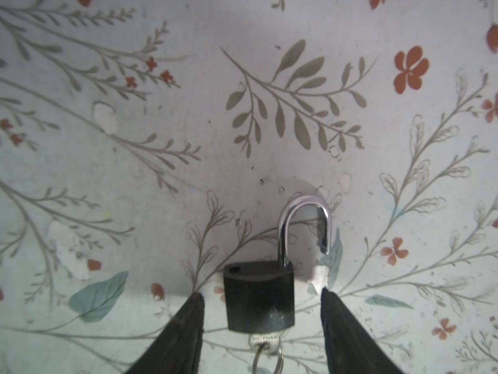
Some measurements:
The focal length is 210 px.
How far is the fingertip position from the lock seen at [259, 283]? Use mm. Answer: 13 mm
